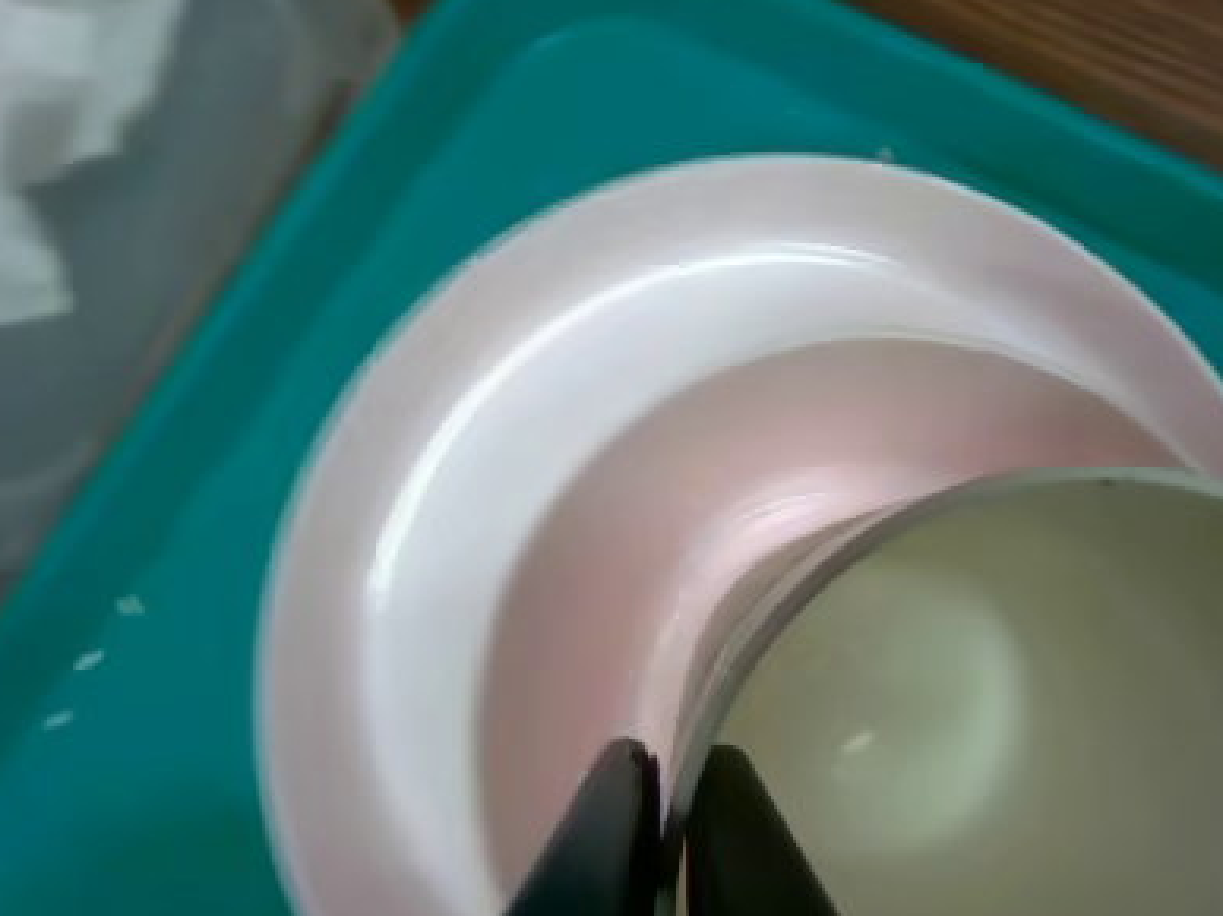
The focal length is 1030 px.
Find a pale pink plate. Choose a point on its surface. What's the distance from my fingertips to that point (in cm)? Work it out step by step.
Where the fingertips would meet: pixel (668, 801), depth ~ 9.5 cm
Pale pink plate: pixel (526, 529), depth ~ 21.1 cm
Forward = object depth - fingertip depth = 21.1 - 9.5 = 11.6 cm
Right of the fingertips ~ -3.0 cm
Down from the fingertips ~ -1.4 cm
Distance = sqrt(forward**2 + right**2 + down**2) = sqrt(11.6**2 + (-3.0)**2 + (-1.4)**2) = 12.1 cm
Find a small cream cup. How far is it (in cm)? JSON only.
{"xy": [1155, 747], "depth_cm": 12.7}
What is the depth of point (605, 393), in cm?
21.3
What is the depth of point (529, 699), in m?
0.203
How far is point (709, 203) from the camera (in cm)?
20.7
